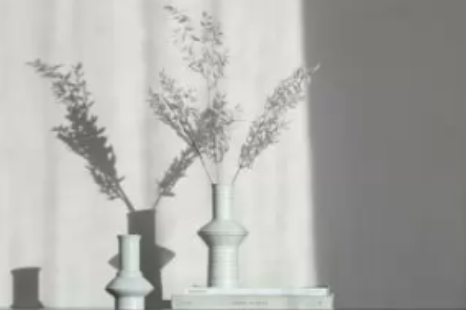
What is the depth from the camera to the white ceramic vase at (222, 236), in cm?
286.5
